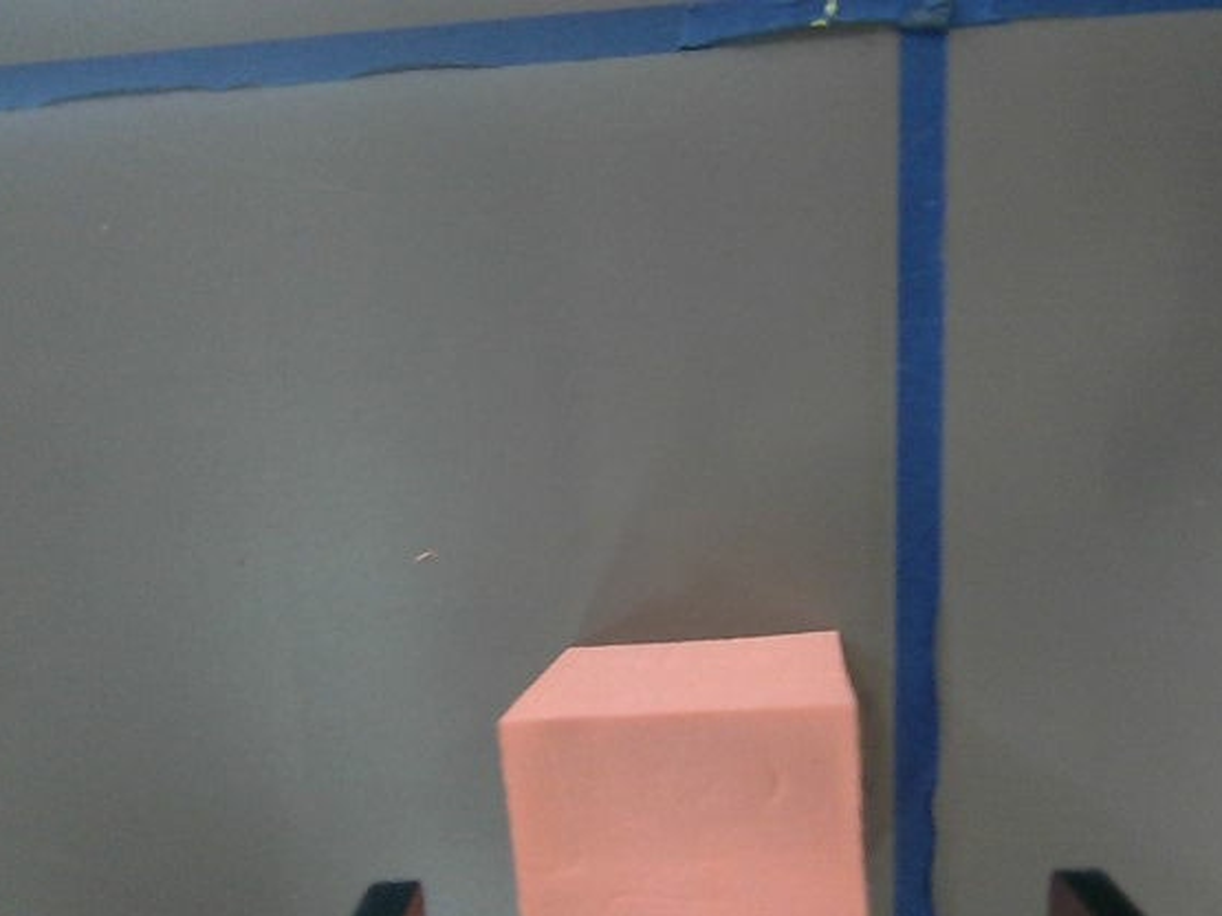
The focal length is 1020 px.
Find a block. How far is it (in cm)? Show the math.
Location: (681, 776)
Edges: (513, 855), (860, 831)
Apparent size = sqrt((860 - 513)^2 + (855 - 831)^2) = 348 px
True size ≈ 5.9 cm
Depth = focal length * true size / apparent size = 1020 * 5.9 / 348 = 17.3 cm
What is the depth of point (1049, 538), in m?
0.22
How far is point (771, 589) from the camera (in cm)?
22.6
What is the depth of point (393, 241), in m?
0.23
